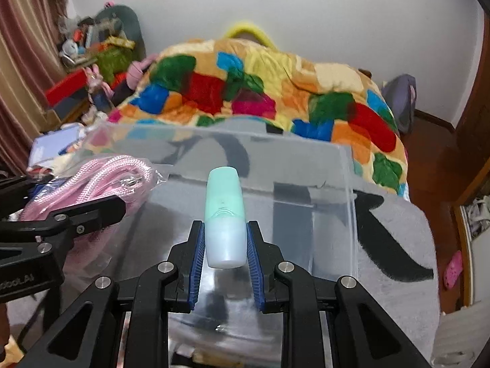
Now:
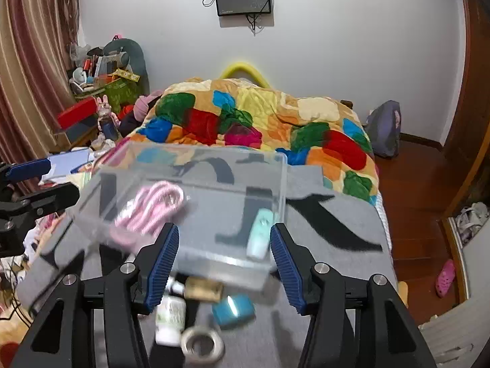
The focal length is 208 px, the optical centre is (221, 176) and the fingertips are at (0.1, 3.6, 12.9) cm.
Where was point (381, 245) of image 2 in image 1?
[433, 268]
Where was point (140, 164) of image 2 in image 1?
[131, 141]
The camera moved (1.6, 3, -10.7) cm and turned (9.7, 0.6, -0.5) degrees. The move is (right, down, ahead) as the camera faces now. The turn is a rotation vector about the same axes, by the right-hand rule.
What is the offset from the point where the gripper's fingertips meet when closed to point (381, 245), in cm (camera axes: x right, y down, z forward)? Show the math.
In image 1: (433, 268)
Lens distortion: too large to triangulate
Depth: about 20.8 cm
Right of the camera: about 21.7 cm
Down from the camera: about 9.2 cm
From the fingertips = (right, down, depth) - fingertips = (21.7, 9.2, 20.8) - (0.1, 3.6, 12.9) = (21.6, 5.6, 7.9) cm
Between the fingers? no
